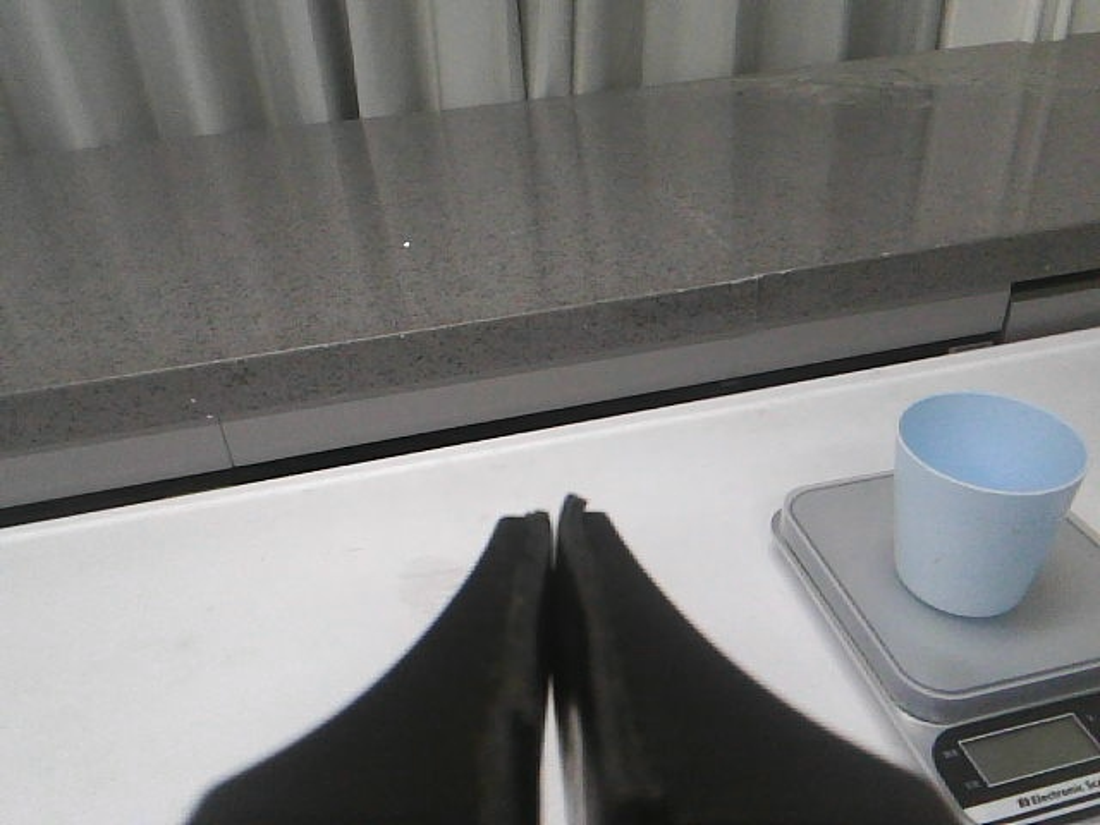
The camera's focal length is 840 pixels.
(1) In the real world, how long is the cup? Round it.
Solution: approx. 4 inches
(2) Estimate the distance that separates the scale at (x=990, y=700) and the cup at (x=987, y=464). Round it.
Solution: approx. 4 inches
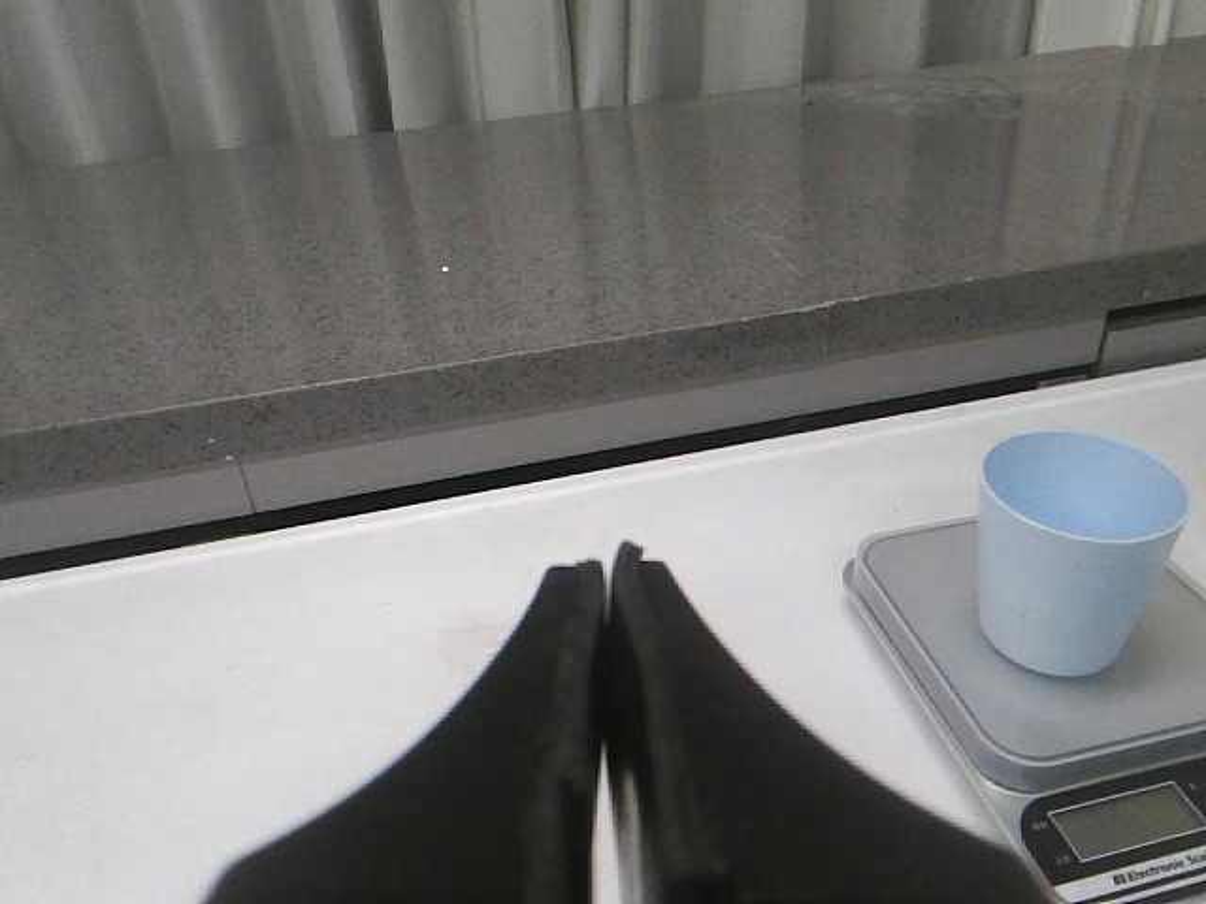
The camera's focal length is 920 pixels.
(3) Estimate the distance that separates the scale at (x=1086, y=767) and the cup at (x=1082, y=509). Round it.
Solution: approx. 4 inches
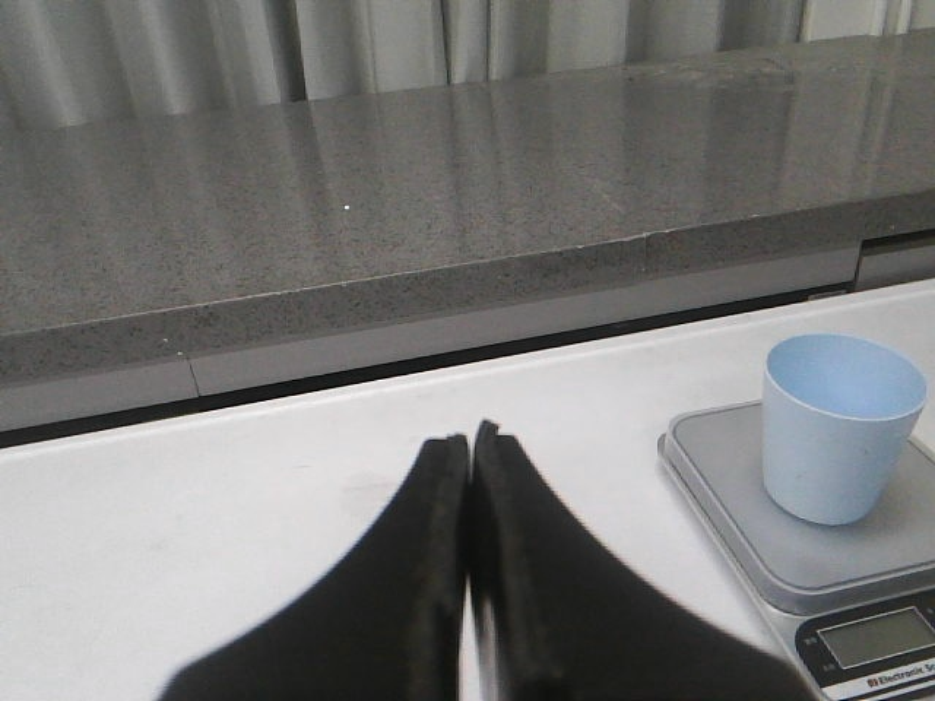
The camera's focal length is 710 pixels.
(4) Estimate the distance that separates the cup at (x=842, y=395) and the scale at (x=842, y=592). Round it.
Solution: approx. 4 inches
